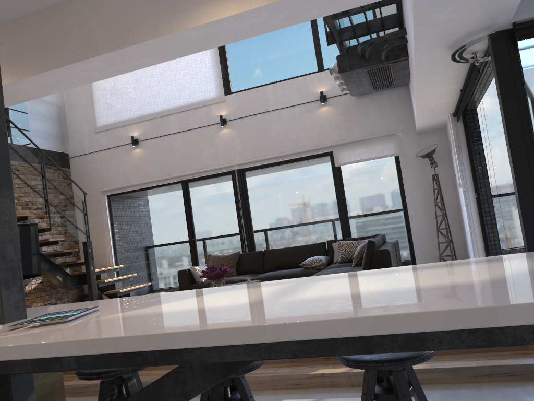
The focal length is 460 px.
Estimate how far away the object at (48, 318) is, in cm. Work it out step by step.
Edge pixels: (13, 324), (94, 311)
True size ≈ 25.8 cm
Apparent size = sqrt((94 - 13)^2 + (324 - 311)^2) = 82 px
Depth = focal length * true size / apparent size = 460 * 25.8 / 82 = 144.7 cm
